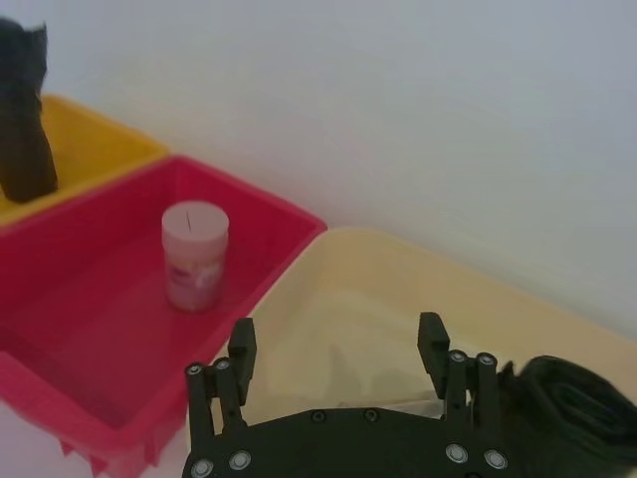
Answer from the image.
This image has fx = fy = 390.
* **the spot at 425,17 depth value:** 0.272 metres
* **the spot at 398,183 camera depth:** 0.351 metres
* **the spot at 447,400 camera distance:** 0.133 metres
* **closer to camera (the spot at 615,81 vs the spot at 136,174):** the spot at 615,81
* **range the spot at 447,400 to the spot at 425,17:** 0.254 metres
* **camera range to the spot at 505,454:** 0.102 metres
